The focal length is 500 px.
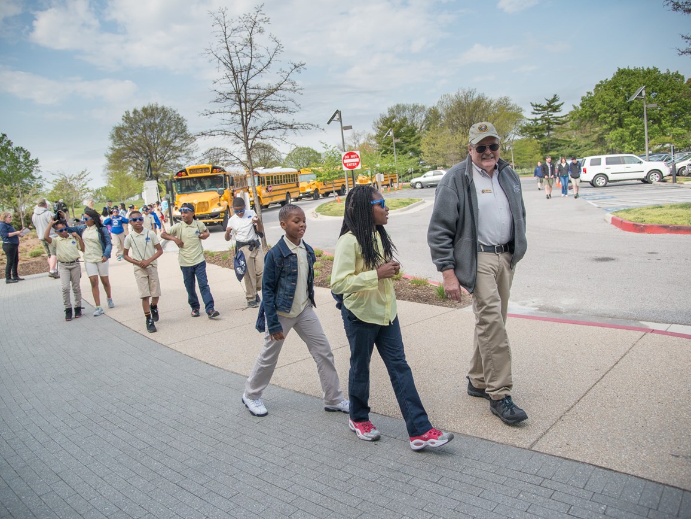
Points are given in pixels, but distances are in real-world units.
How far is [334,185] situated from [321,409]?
4148 cm

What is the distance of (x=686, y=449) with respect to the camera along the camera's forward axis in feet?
9.92

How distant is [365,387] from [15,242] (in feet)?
42.6

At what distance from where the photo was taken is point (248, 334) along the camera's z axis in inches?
266

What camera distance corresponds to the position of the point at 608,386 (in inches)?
158

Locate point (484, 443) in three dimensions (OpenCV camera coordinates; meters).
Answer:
(0.94, 1.25, 3.41)

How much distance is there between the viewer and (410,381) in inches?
132

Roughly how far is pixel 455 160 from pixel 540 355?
56571 millimetres

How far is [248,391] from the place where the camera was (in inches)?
169

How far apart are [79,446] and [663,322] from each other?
5963 mm

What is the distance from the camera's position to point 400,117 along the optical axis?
78.5m

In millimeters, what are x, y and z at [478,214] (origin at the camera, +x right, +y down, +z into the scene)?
(975, -334, 3697)

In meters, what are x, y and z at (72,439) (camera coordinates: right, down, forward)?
(-2.22, 1.46, 4.02)

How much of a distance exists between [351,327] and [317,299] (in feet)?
16.1

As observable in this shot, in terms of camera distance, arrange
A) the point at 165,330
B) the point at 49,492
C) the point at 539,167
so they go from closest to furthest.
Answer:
the point at 49,492, the point at 165,330, the point at 539,167

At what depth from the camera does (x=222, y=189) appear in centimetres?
2548

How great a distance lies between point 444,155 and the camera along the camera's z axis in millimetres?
58764

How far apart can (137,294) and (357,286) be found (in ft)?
28.2

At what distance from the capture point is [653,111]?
212 feet

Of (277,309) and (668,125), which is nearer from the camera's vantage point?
(277,309)

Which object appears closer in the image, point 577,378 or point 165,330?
point 577,378

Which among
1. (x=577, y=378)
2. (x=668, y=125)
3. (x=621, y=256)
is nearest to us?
(x=577, y=378)

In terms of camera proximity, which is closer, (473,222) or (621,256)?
(473,222)
